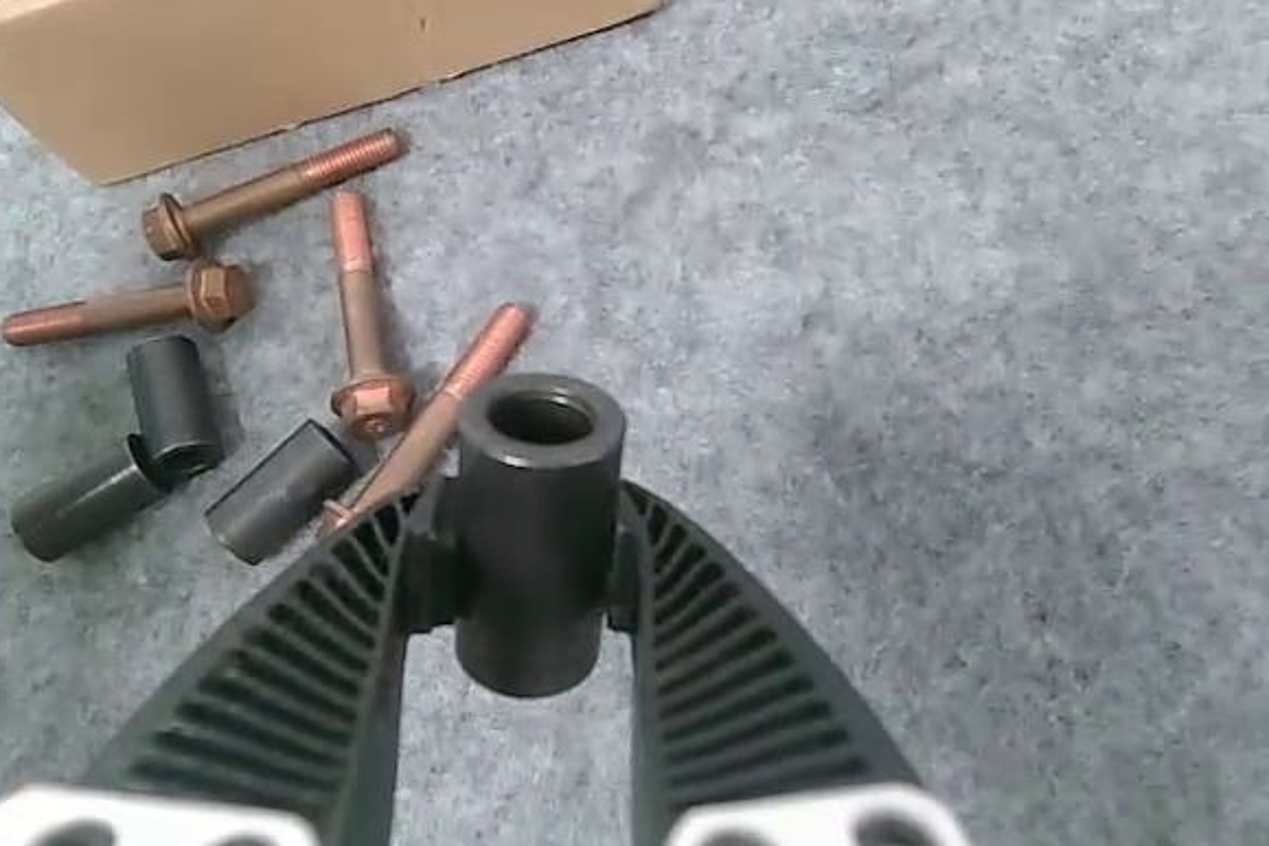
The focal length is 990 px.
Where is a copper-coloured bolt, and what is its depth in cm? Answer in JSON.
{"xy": [176, 229], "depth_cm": 27.8}
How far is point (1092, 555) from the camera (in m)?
0.210
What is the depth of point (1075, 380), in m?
0.226
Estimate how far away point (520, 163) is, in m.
0.283
